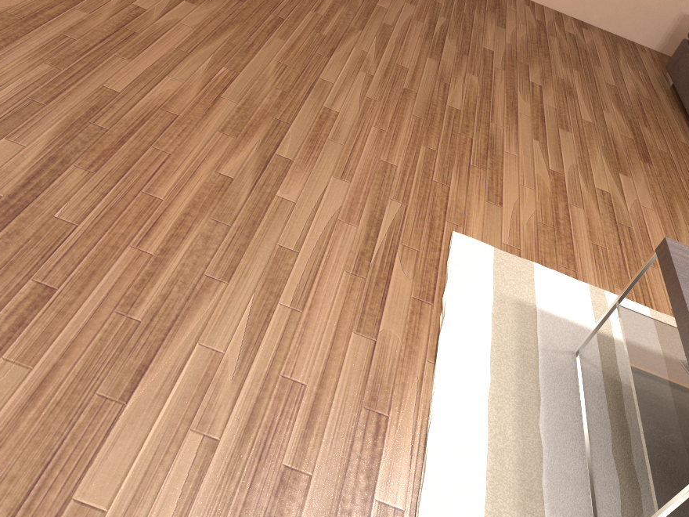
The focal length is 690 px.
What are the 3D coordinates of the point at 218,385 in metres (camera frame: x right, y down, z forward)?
(-0.35, 0.35, 1.92)

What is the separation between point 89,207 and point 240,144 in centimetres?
78

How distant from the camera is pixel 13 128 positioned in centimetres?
248

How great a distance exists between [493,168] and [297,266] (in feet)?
4.79

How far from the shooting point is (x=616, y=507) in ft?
6.70

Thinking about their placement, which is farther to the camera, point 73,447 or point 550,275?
point 550,275

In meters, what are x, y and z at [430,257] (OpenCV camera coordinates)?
(0.33, 0.00, 2.71)

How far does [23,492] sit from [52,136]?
1430 mm

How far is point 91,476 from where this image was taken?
1600 mm

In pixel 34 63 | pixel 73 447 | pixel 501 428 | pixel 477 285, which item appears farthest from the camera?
pixel 34 63

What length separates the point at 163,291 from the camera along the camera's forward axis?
6.94 ft

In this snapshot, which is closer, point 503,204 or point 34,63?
point 34,63

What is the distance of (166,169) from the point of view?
2.59 metres

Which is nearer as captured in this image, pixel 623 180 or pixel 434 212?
pixel 434 212

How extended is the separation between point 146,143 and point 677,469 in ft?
6.88

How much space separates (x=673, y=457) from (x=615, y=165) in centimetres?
242

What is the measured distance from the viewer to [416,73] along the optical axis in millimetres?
4058

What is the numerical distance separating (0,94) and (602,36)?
4.98 m

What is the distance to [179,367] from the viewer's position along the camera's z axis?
6.29 ft

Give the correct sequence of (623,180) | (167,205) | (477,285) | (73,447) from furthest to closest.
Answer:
(623,180) → (477,285) → (167,205) → (73,447)

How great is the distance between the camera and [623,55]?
5.72m

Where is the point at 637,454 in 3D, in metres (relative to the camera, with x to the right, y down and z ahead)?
(0.94, 0.63, 2.24)

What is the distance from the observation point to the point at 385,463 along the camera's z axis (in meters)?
1.90
